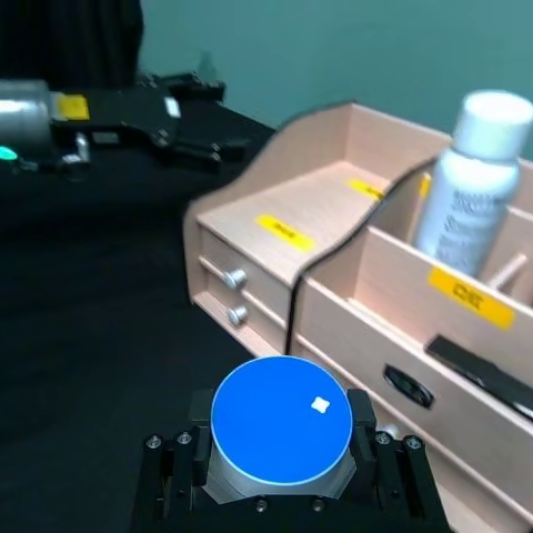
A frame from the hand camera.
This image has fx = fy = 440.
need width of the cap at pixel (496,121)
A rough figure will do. Around 3 centimeters across.
